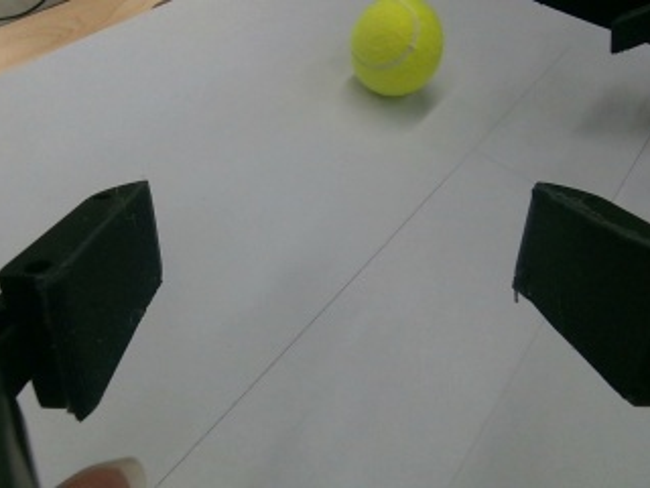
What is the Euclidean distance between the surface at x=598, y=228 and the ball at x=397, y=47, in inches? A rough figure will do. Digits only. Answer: 10
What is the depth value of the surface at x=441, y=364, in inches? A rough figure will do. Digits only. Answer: 9
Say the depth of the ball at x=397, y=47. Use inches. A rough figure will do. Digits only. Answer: 11
